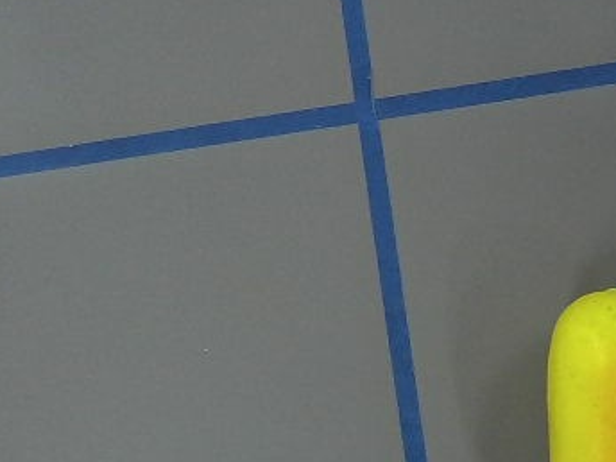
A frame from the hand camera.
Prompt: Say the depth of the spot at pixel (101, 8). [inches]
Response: That's 15.7 inches.

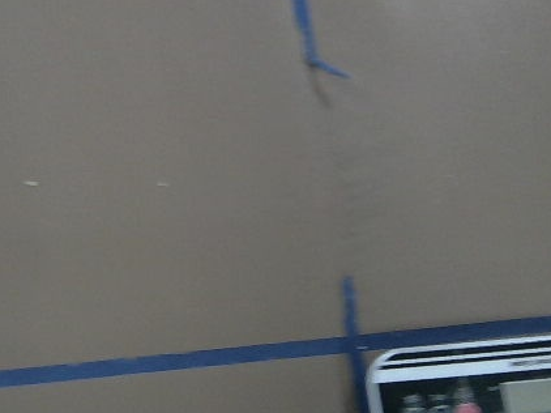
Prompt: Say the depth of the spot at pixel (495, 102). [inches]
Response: That's 15.7 inches.

